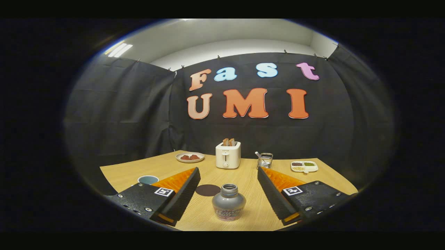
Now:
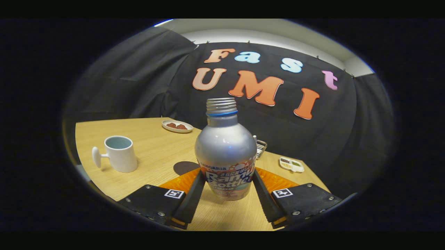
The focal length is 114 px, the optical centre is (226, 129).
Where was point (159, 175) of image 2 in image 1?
hidden
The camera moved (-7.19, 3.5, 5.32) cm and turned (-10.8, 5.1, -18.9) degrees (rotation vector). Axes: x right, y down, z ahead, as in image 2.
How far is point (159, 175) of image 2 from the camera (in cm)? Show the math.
Match in image 1: hidden, so can't triangulate
Depth by eye ≈ 22.7 cm
